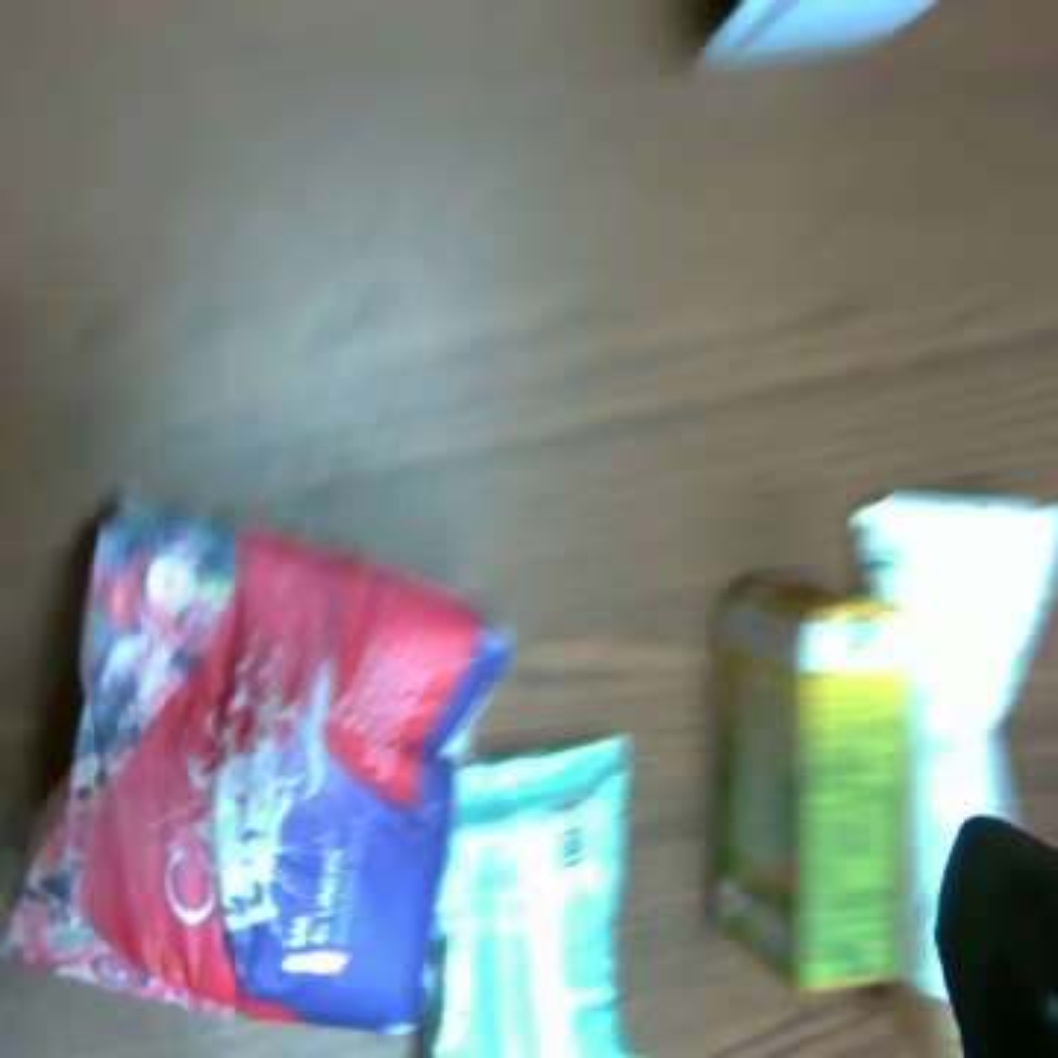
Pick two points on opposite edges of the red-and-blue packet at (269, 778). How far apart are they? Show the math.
Physical size ~ 10.8 cm
Endpoints: (79, 732), (450, 822)
Size in the image = sqrt((450 - 79)**2 + (822 - 732)**2) = 382 px
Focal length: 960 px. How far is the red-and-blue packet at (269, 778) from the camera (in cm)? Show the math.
Depth = focal length * physical size / size in the image = 960 * 10.8 / 382 = 27.1 cm
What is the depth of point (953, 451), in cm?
39.3
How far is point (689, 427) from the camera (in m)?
0.360
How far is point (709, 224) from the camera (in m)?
0.355
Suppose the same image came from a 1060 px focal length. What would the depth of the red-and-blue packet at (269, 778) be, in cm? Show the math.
Depth = focal length * physical size / size in the image = 1060 * 10.8 / 382 = 30.0 cm
